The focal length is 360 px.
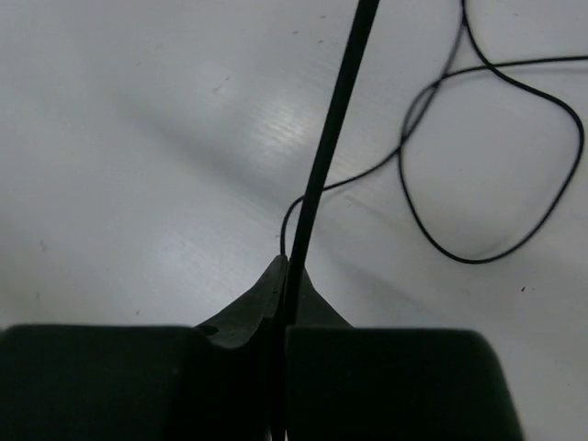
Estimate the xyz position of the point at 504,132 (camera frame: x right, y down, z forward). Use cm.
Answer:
(11.6, -4.9, 20.5)

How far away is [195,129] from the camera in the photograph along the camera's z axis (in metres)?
0.251

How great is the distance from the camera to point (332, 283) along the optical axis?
0.755 ft

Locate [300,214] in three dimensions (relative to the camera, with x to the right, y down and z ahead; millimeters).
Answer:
(-1, -2, 231)

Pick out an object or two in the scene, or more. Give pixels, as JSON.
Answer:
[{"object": "taut cable", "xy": [326, 157]}]

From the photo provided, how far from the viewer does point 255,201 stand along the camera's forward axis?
24.2cm

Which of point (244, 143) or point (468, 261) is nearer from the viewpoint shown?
point (468, 261)

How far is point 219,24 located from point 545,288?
263 millimetres

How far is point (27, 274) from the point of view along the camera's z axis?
28.9 cm

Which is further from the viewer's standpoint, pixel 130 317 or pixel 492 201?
pixel 130 317

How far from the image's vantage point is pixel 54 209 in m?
0.282

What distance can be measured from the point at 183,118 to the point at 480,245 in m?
0.211

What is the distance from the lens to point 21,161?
0.288 meters

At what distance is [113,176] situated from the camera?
0.268m

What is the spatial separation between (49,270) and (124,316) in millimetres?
77

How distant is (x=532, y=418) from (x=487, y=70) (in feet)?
0.662

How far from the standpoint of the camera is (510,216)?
20.5 cm

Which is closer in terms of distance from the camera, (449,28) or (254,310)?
(254,310)
